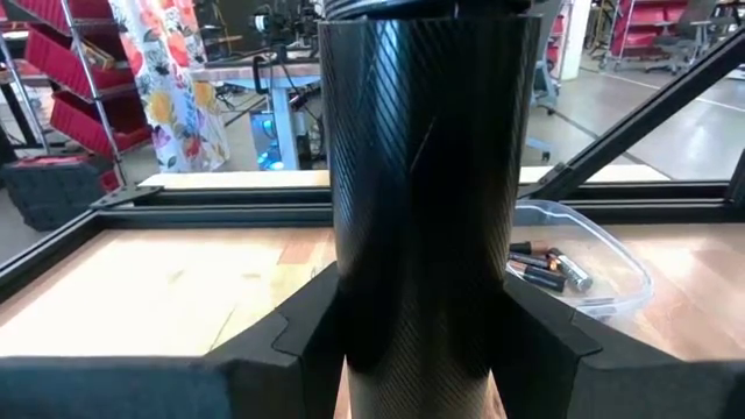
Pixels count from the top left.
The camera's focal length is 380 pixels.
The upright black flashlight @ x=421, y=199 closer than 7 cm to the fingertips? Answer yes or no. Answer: yes
